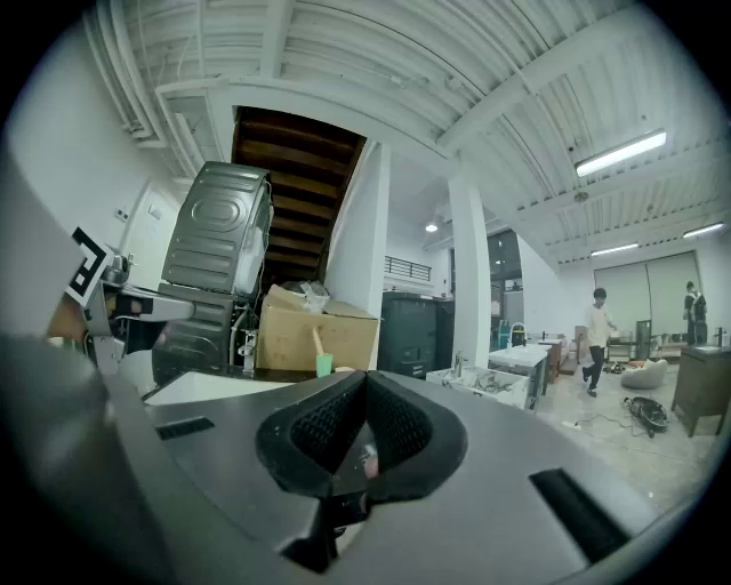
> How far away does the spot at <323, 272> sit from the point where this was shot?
Approx. 2778mm.
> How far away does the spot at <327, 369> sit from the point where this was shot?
Approx. 658mm.
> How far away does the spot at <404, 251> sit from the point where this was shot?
Approx. 4642mm.
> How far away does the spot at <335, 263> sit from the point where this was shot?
Approx. 2325mm.
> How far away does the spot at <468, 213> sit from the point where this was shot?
Approx. 1400mm.
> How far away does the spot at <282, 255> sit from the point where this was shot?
Approx. 2415mm.
